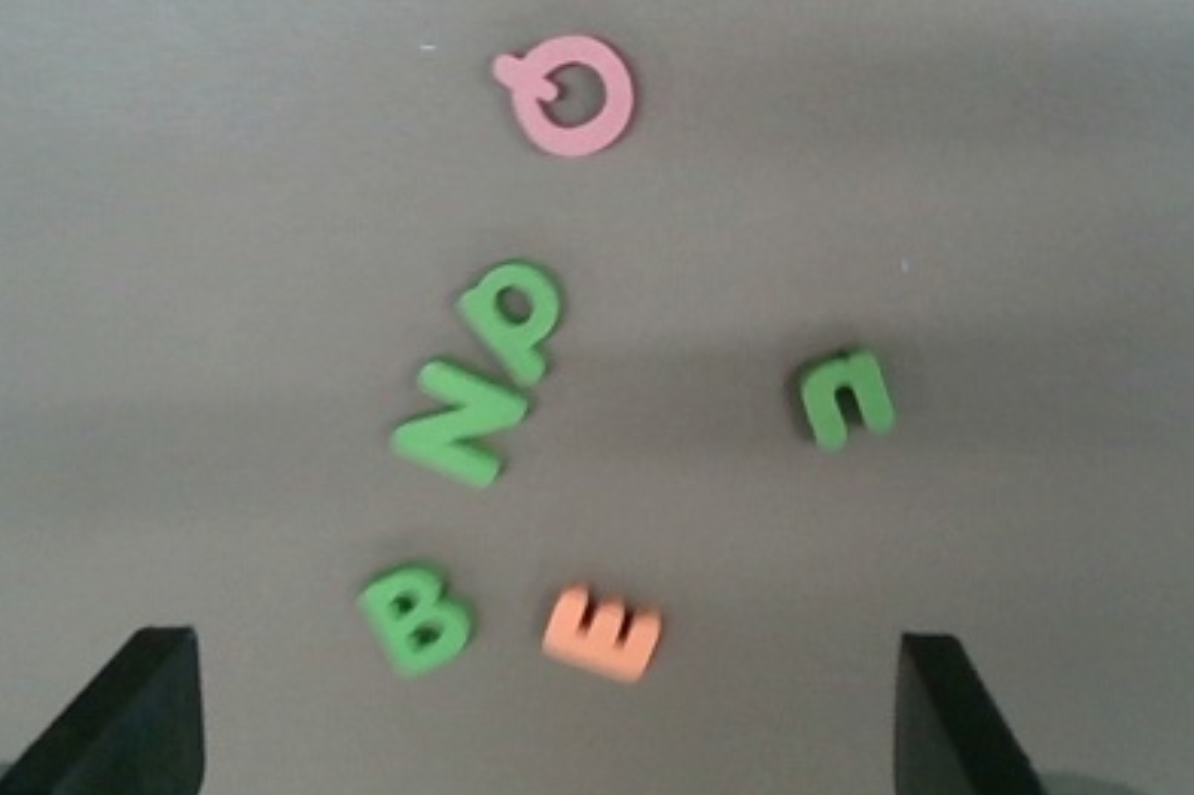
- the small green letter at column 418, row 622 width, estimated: 2.5 cm
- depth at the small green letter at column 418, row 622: 35.4 cm
